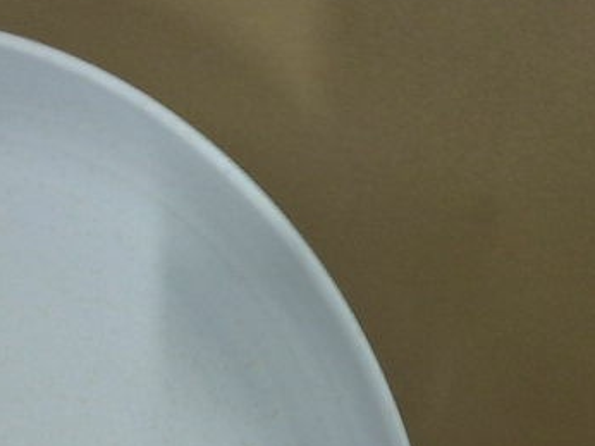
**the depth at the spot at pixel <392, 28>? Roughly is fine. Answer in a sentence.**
Seen from the camera, the spot at pixel <392, 28> lies at a depth of 17 cm.

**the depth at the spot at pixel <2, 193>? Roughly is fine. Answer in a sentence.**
Seen from the camera, the spot at pixel <2, 193> lies at a depth of 18 cm.

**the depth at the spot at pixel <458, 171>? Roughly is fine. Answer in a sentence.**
Seen from the camera, the spot at pixel <458, 171> lies at a depth of 17 cm.

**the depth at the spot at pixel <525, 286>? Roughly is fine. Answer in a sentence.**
Seen from the camera, the spot at pixel <525, 286> lies at a depth of 17 cm.

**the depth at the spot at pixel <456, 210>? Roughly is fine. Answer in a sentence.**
Seen from the camera, the spot at pixel <456, 210> lies at a depth of 17 cm.

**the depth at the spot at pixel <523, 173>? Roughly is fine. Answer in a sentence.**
Seen from the camera, the spot at pixel <523, 173> lies at a depth of 17 cm.

